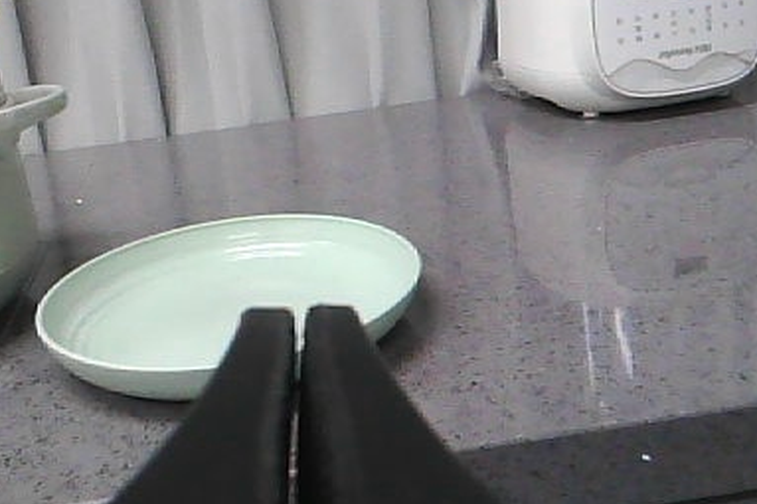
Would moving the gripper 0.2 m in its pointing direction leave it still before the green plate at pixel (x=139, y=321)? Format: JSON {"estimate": true}
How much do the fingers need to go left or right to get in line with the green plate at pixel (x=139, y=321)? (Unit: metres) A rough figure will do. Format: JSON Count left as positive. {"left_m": 0.08}
